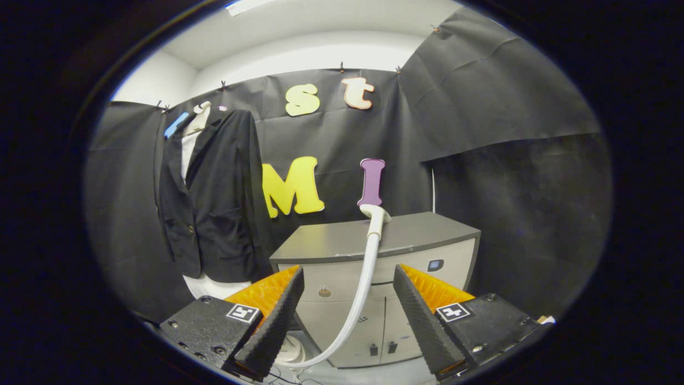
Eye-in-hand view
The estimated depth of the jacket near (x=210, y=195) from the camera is 426mm.
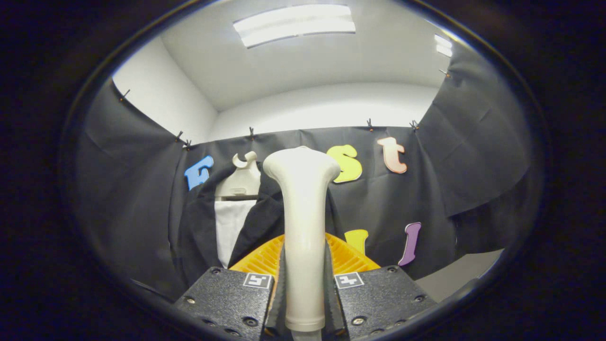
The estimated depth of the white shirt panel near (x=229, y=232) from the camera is 265mm.
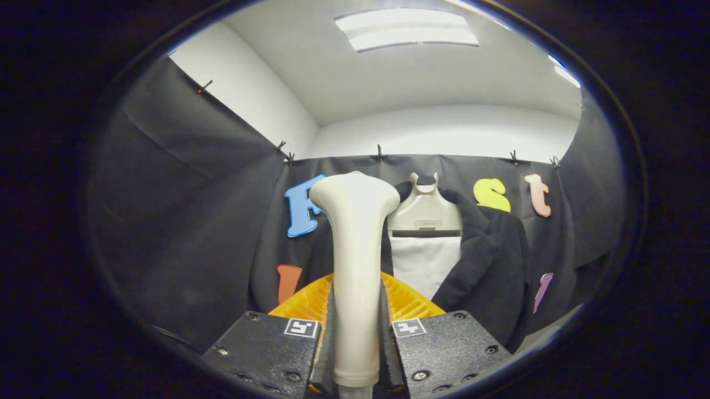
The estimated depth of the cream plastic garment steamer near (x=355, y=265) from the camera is 116mm.
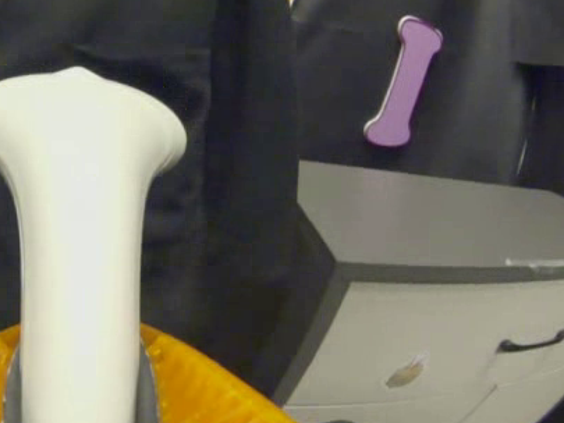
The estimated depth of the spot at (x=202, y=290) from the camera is 386mm.
